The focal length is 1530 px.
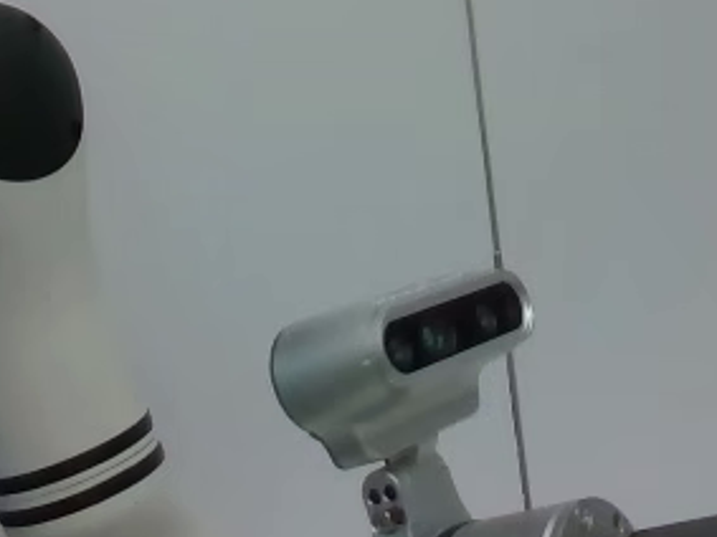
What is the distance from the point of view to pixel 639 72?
2.857 ft

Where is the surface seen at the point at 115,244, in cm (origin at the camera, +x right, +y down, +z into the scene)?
(-13.3, -1.4, 85.0)

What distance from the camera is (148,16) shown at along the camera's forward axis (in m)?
0.843

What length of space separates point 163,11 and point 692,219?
12.79 inches

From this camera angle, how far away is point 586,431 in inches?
35.03

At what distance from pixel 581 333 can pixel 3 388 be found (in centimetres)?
39.7

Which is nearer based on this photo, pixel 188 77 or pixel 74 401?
pixel 74 401

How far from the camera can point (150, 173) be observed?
2.789 feet

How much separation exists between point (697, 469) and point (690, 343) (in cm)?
7.4

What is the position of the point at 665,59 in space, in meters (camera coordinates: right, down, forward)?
(0.177, -0.120, 0.871)

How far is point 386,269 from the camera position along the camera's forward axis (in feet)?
2.848

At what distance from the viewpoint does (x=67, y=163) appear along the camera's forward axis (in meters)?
0.581

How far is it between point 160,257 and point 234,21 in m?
0.136

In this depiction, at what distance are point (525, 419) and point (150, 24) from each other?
12.14 inches

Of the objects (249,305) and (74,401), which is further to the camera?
(249,305)

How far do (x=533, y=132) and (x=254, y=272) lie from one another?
0.177 m

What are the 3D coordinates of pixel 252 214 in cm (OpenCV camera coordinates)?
(-5.9, -3.0, 85.8)

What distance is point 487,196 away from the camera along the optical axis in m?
0.871

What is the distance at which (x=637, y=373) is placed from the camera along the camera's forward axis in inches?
35.02

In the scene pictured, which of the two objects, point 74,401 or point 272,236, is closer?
point 74,401

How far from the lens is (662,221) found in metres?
0.882
